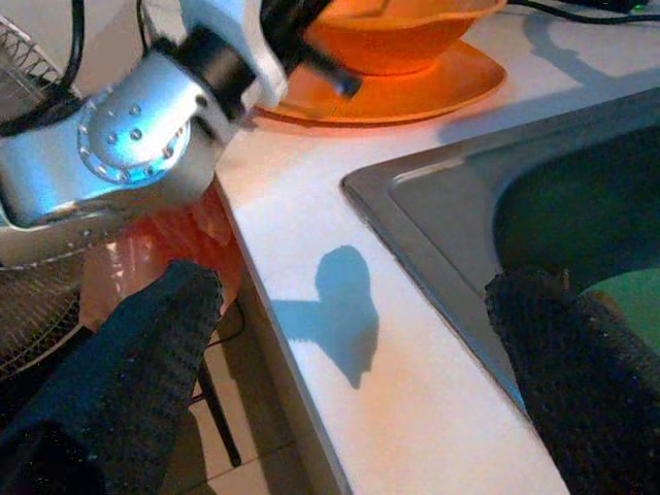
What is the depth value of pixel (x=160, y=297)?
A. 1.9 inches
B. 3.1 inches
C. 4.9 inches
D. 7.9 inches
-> B. 3.1 inches
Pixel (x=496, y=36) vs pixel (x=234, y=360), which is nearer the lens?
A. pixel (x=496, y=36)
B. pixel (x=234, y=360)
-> A. pixel (x=496, y=36)
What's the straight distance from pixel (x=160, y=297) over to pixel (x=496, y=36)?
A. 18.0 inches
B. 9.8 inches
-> A. 18.0 inches
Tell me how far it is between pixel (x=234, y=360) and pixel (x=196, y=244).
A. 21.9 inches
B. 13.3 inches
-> A. 21.9 inches
